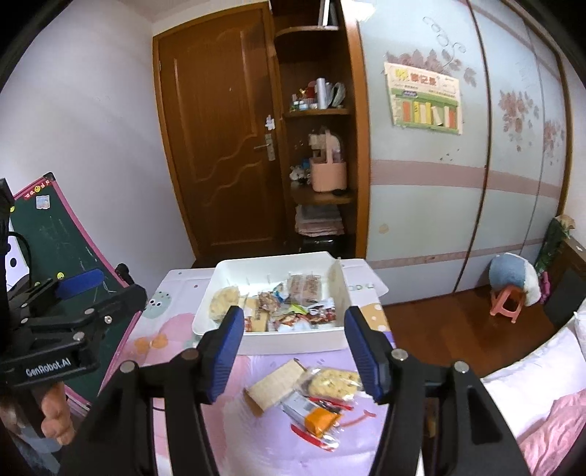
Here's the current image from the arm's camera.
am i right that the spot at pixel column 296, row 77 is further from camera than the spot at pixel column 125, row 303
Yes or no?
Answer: Yes.
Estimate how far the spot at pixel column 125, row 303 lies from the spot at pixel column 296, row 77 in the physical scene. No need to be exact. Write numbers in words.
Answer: One hundred fifty-six centimetres.
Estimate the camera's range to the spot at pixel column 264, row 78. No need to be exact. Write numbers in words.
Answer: One hundred fifteen centimetres.
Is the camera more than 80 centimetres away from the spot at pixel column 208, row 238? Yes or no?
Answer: Yes.
